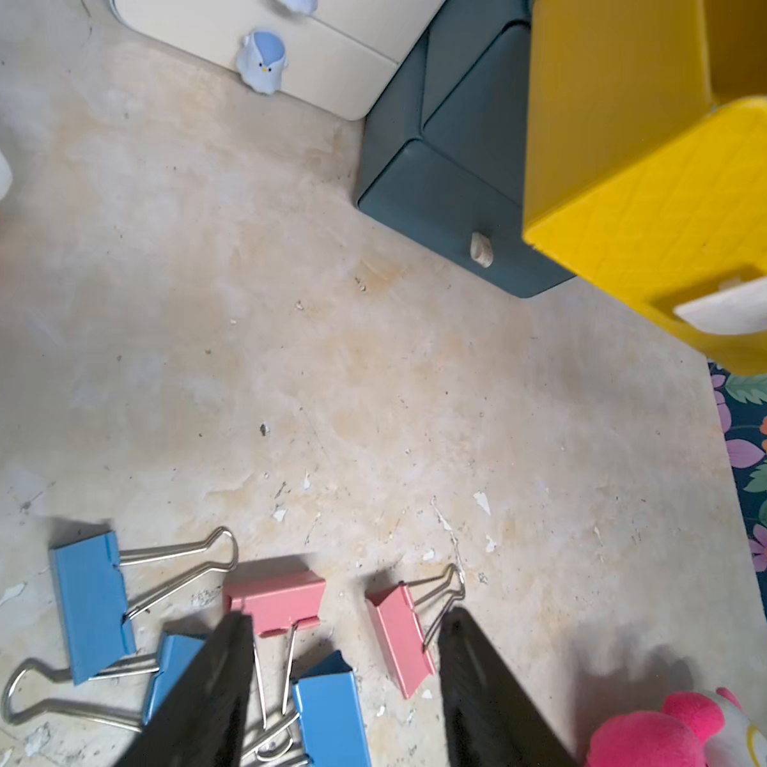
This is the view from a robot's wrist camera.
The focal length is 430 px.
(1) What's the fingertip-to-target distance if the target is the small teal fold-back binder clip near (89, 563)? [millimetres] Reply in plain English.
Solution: The distance from the fingertips to the small teal fold-back binder clip near (89, 563) is 149 millimetres.
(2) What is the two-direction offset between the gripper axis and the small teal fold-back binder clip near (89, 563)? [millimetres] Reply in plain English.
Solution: The sideways and vertical offset from the gripper's axis to the small teal fold-back binder clip near (89, 563) is 116 millimetres to the left and 61 millimetres down.
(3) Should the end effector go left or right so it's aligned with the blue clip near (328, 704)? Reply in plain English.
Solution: Relative to the gripper, the blue clip near (328, 704) is on the left.
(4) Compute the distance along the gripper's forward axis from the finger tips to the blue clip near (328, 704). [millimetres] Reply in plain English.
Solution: For the fingertips to be even with the blue clip near (328, 704), the arm must advance 63 millimetres.
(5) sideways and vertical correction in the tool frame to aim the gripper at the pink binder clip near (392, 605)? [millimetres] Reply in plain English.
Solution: To line the gripper up with the pink binder clip near (392, 605) in its own frame, it should move 23 millimetres to the right and 133 millimetres down.
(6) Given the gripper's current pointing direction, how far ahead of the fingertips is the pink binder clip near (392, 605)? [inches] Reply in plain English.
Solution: The pink binder clip near (392, 605) lies ahead of the gripper tips, along the gripper axis, by 4.2 inches.
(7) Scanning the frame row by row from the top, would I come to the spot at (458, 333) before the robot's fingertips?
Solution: Yes.
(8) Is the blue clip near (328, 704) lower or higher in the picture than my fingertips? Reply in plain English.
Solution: In the picture, the blue clip near (328, 704) appears lower than the fingertips.
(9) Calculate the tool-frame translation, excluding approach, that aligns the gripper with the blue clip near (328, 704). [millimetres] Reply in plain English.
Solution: In the tool frame, pointing the fingers straight at the blue clip near (328, 704) calls for a shift of 13 millimetres to the left and 145 millimetres down.
